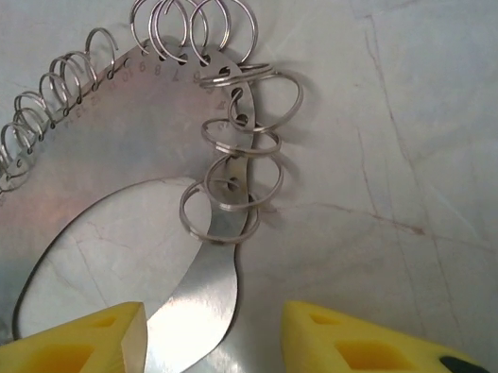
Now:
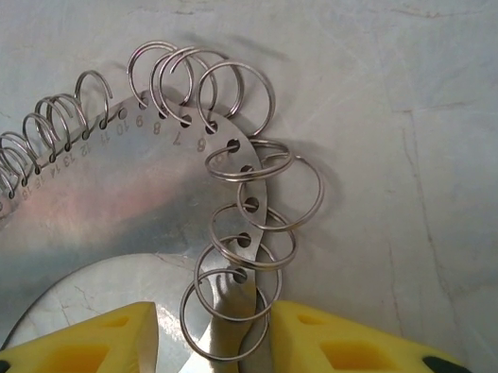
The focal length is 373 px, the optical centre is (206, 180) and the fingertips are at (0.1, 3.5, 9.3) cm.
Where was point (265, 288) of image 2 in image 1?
[256, 192]
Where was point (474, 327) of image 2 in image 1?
[432, 184]
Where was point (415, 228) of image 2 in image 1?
[379, 112]
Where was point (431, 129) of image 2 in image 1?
[388, 27]
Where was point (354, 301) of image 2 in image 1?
[331, 182]
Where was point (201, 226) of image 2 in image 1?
[199, 147]
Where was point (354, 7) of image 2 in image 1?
out of view
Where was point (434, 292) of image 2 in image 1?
[397, 161]
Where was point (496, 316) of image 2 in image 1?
[449, 172]
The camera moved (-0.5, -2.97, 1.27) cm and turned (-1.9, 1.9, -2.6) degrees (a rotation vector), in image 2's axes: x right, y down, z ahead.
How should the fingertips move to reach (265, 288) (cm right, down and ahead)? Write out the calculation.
Match in image 1: (256, 192)
Lens distortion: small
With the camera's turn undone = (256, 192) rotated by (1.9, -1.9, 2.6) degrees = (243, 182)
Shift in y = 182 - 288 = -106 px
Pixels from centre = 182 - 180 = 2 px
Depth = (focal length * move down - pixels from centre * move ahead) / shift = (373 * (-2.97) - 2 * 1.27) / (-106) = (-1107.81 - 2.54) / (-106) = -1110.35 / (-106) = 10.5 cm
Right of the camera = (x - centre x) * depth / focal length = (265 - 206) * 10.5 / 373 = 1.7 cm
Down from the camera = (y - centre y) * depth / focal length = (288 - 180) * 10.5 / 373 = 3.0 cm
Offset = (right, down, depth) - fingertips = (1.7, 3.0, 10.5) - (0.1, 3.5, 9.3) = (1.6, -0.5, 1.2) cm
Between the fingers? maybe
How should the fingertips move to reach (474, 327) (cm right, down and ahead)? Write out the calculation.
Match in image 1: (432, 184)
Lens distortion: small
With the camera's turn undone = (432, 184) rotated by (1.9, -1.9, 2.6) degrees = (415, 181)
Shift in y = 181 - 327 = -146 px
Pixels from centre = 181 - 180 = 1 px
Depth = (focal length * move down - pixels from centre * move ahead) / shift = (373 * (-2.97) - 1 * 1.27) / (-146) = (-1107.81 - 1.27) / (-146) = -1109.08 / (-146) = 7.6 cm
Right of the camera = (x - centre x) * depth / focal length = (474 - 206) * 7.6 / 373 = 5.5 cm
Down from the camera = (y - centre y) * depth / focal length = (327 - 180) * 7.6 / 373 = 3.0 cm
Offset = (right, down, depth) - fingertips = (5.5, 3.0, 7.6) - (0.1, 3.5, 9.3) = (5.4, -0.5, -1.7) cm
Between the fingers? no
